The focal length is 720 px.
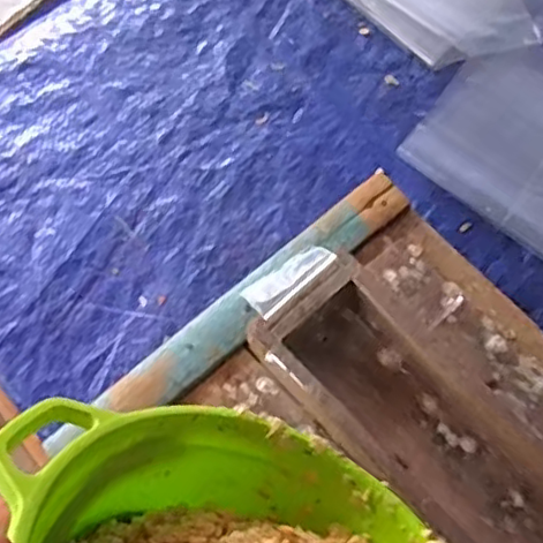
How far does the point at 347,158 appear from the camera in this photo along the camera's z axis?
2.100 ft

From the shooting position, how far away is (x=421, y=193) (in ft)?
2.046

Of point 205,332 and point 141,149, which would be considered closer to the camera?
point 205,332

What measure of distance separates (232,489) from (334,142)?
1.196 feet

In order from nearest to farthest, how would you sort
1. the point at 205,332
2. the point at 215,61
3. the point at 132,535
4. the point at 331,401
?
the point at 132,535, the point at 331,401, the point at 205,332, the point at 215,61

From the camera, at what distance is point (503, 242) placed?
603 mm

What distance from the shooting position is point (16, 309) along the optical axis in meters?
0.575

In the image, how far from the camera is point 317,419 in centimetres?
47.9

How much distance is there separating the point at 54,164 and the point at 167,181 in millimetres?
99

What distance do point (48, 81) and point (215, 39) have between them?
6.19 inches

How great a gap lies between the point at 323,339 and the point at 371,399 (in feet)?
0.170

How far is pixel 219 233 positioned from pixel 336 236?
0.406 feet

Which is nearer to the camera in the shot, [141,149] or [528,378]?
[528,378]

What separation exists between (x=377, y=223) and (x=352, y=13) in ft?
0.882

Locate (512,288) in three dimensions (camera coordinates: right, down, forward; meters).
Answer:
(0.202, 0.015, 0.592)

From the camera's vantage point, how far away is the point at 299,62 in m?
0.681

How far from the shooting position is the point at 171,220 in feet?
2.014

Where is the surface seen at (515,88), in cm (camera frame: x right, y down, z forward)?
(23.0, -17.1, 67.4)

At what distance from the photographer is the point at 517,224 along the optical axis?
607 millimetres

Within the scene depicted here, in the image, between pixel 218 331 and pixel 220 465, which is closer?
pixel 220 465

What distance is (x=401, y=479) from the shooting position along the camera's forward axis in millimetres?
430

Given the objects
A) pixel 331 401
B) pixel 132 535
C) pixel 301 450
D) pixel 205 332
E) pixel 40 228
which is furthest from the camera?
pixel 40 228

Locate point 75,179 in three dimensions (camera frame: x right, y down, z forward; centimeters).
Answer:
(-16.8, -7.8, 62.7)
